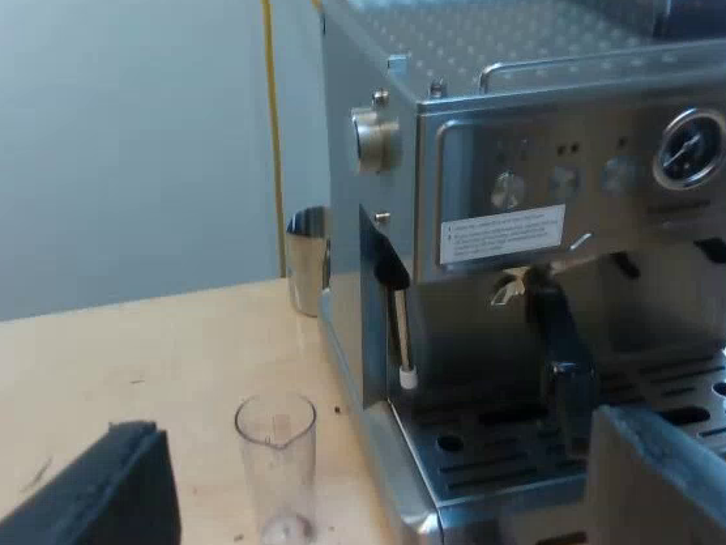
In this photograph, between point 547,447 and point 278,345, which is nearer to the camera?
point 547,447

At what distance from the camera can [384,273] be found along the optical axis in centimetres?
52.3

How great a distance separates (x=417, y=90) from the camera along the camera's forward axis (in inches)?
15.24

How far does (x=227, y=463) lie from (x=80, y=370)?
19.4cm

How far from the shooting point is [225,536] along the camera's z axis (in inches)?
21.87

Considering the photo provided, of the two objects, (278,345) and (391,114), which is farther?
(278,345)

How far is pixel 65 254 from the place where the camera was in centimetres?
114.8

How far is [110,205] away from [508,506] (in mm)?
814

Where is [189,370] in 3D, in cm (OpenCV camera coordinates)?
(-15.7, 8.9, 71.8)

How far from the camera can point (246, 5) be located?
41.66 inches

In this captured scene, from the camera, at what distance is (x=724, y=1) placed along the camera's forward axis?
431 millimetres

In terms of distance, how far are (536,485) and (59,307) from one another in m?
0.879

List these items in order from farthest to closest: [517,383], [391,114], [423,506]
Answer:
[517,383]
[423,506]
[391,114]

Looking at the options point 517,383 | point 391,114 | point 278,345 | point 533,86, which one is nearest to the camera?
point 533,86

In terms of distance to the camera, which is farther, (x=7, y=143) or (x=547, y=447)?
(x=7, y=143)

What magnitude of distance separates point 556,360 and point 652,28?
188 mm

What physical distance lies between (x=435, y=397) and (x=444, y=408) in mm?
13

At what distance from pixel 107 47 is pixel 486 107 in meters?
0.784

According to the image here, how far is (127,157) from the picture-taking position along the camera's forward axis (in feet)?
3.645

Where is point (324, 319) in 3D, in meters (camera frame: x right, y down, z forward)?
(-0.035, 0.042, 0.708)

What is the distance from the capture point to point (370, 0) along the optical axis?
0.524 meters

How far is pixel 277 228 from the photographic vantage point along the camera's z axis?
1252mm

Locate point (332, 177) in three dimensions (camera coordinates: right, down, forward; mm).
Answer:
(-23, -71, 595)
